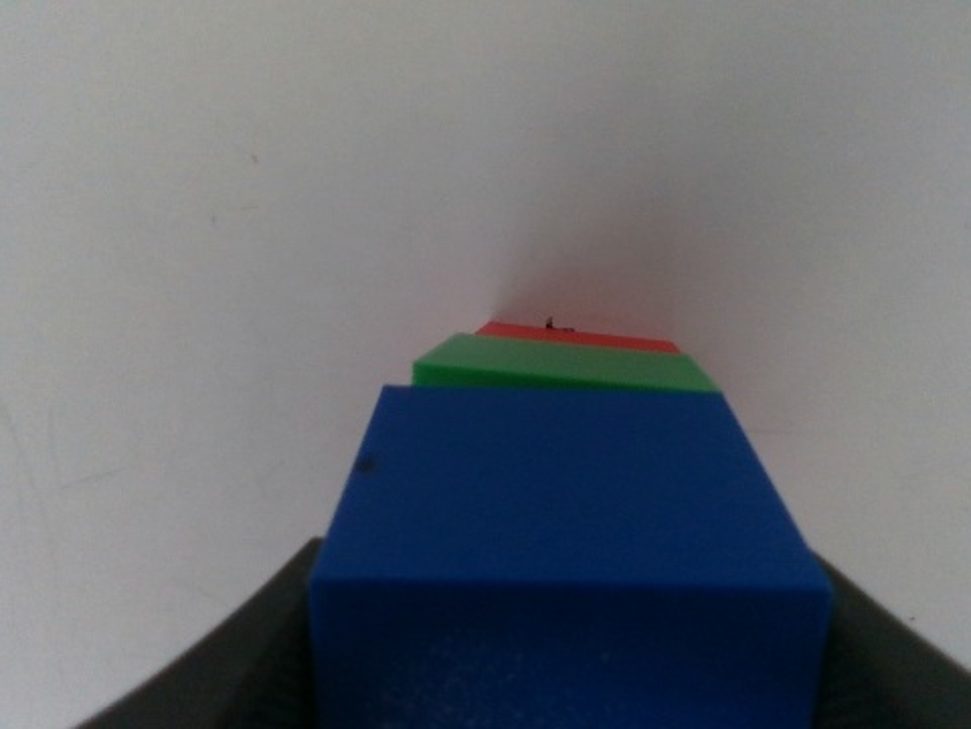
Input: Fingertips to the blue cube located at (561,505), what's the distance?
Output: 0.013 m
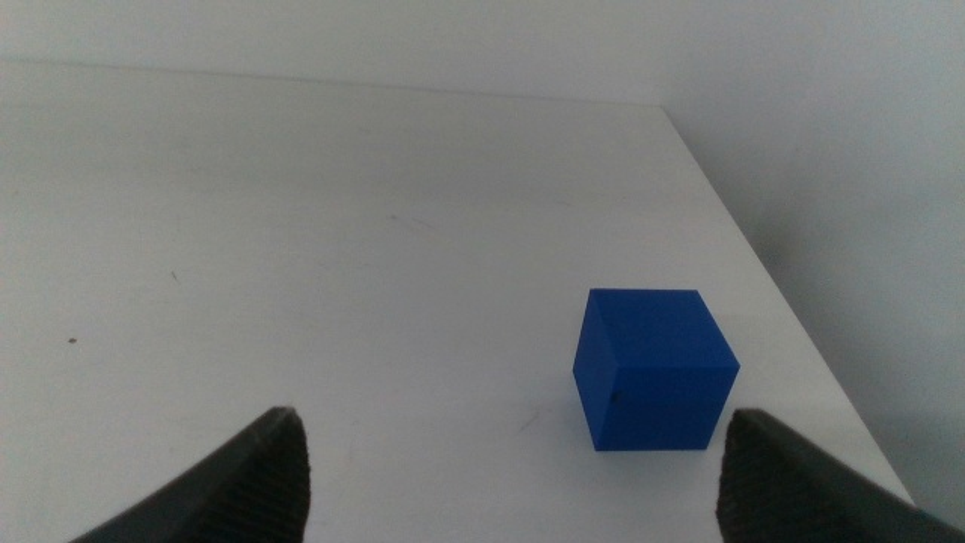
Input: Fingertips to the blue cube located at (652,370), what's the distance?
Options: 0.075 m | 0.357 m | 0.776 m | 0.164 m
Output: 0.164 m
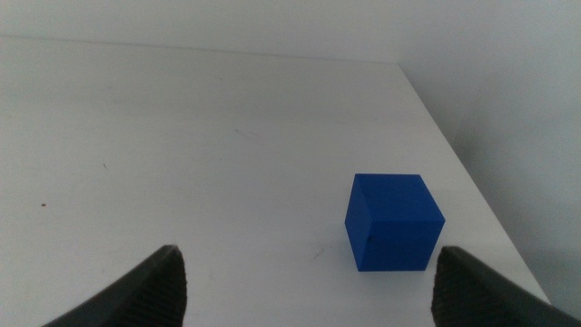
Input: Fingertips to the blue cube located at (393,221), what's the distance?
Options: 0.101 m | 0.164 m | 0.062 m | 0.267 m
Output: 0.164 m
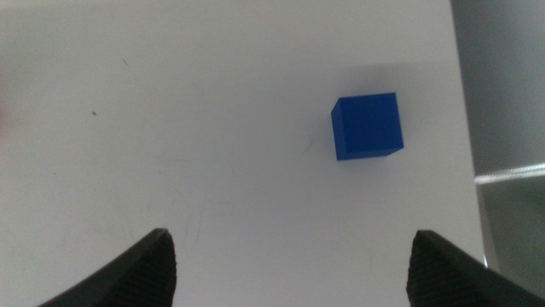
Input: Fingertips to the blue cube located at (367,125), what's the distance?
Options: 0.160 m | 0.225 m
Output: 0.225 m
